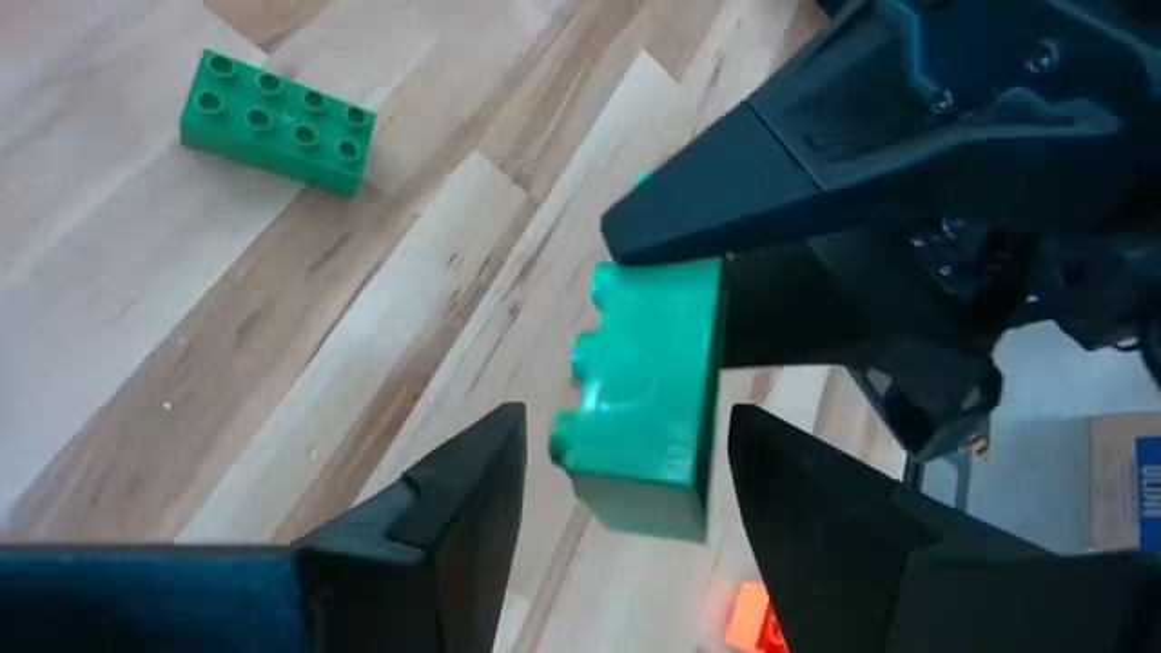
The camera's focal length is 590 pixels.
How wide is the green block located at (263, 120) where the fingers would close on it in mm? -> 36 millimeters
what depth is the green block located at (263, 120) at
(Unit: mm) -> 223 millimeters
